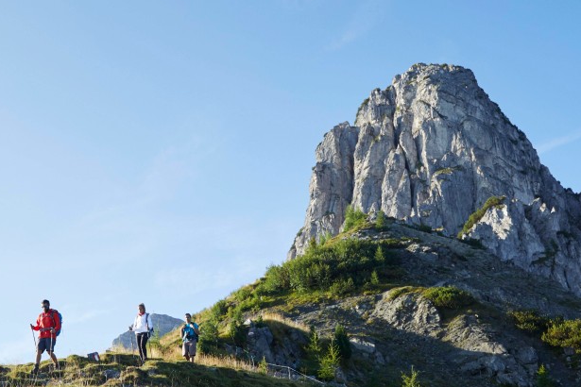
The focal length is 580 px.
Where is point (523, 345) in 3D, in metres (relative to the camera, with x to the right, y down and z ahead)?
(13.86, 9.34, 34.62)

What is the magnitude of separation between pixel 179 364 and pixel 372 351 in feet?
55.3

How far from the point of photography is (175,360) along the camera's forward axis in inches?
837

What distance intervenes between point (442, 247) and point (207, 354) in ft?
111

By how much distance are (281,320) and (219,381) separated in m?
19.1

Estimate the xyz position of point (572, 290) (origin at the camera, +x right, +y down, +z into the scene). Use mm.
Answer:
(34489, 12435, 72520)

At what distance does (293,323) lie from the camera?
37921 mm

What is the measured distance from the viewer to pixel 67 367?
17.4 m

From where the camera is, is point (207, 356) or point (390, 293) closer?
point (207, 356)

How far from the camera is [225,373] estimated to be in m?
19.9

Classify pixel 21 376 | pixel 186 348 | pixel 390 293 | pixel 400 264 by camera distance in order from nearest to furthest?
1. pixel 21 376
2. pixel 186 348
3. pixel 390 293
4. pixel 400 264

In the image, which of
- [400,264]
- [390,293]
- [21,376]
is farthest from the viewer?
[400,264]

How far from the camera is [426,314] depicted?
3857cm

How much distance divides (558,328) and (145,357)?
2665cm

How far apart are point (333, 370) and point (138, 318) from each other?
1102 centimetres

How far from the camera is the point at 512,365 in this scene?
32.1 meters

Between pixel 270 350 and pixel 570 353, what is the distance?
17.9 m

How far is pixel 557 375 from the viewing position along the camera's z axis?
32.5 metres

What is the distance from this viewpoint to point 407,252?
2146 inches

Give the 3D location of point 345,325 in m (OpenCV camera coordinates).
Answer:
(3.64, 9.13, 38.58)

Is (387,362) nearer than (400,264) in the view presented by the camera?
Yes

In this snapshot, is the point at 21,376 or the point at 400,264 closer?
the point at 21,376

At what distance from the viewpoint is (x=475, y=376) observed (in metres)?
31.6
